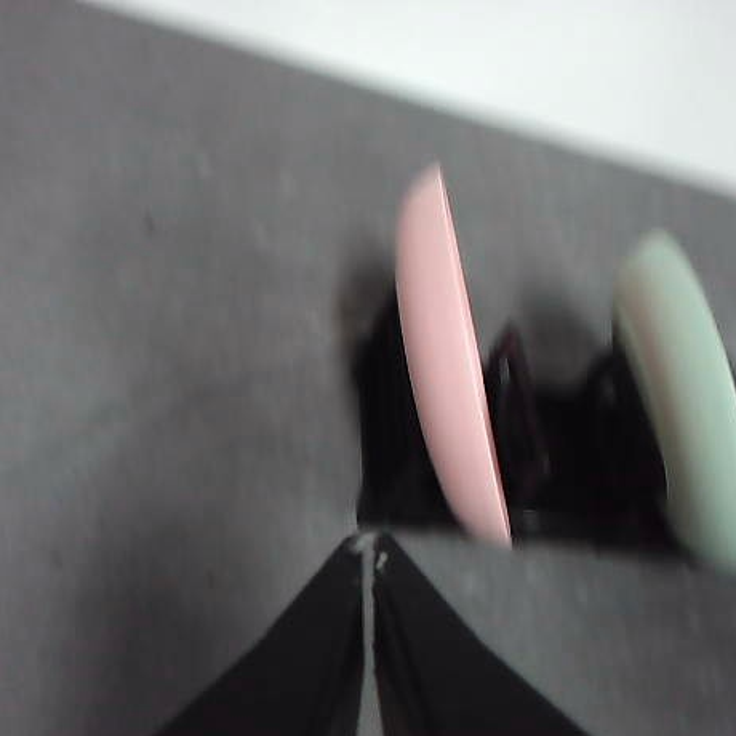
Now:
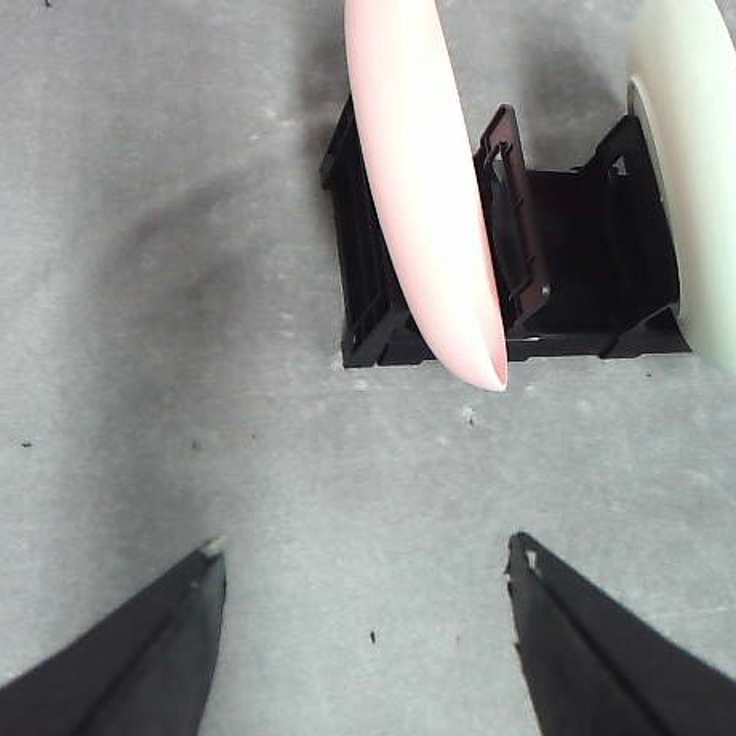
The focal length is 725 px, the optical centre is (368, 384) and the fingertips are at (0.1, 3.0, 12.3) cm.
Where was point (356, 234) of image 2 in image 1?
[379, 416]
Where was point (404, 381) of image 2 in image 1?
[412, 542]
